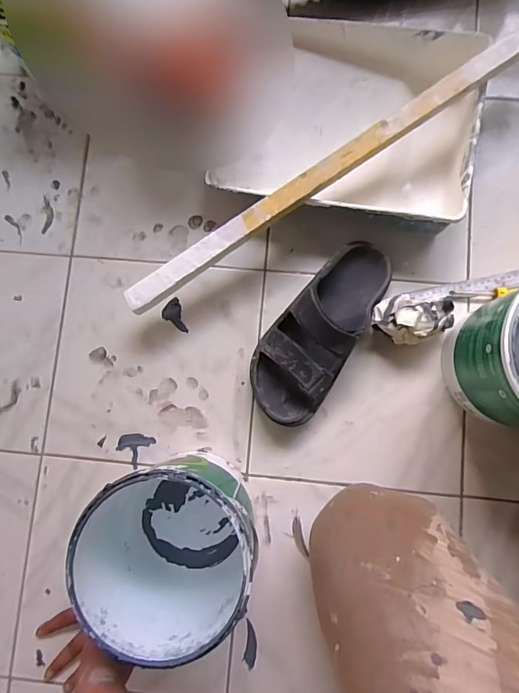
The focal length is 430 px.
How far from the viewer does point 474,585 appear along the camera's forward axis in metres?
0.42

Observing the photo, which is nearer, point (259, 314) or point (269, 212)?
point (269, 212)

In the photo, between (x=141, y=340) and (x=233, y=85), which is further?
(x=233, y=85)

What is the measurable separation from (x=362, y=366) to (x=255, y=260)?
224 millimetres

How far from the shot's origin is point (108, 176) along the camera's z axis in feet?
2.23

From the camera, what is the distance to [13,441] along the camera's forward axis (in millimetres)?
646

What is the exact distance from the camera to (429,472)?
608 millimetres

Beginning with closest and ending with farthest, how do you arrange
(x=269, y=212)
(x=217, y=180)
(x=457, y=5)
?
(x=269, y=212), (x=217, y=180), (x=457, y=5)

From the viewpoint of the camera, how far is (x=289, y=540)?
612 millimetres

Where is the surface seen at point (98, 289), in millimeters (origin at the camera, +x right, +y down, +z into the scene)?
(-246, -86, 658)

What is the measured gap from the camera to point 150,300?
577mm

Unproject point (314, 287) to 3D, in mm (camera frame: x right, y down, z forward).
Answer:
(74, -79, 578)

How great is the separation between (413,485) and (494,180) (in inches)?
18.68

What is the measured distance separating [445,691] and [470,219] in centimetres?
58.3

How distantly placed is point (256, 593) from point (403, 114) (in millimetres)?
682

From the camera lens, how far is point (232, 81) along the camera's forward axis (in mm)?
715

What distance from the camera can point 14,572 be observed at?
62.4 cm

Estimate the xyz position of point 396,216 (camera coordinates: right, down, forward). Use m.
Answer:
(0.187, -0.177, 0.589)

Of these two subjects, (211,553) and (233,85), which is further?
(233,85)

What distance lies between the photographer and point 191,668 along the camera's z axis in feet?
1.95

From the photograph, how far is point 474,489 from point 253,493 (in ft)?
1.02

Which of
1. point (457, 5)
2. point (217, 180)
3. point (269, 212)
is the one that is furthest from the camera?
point (457, 5)

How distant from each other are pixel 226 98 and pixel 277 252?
0.939ft
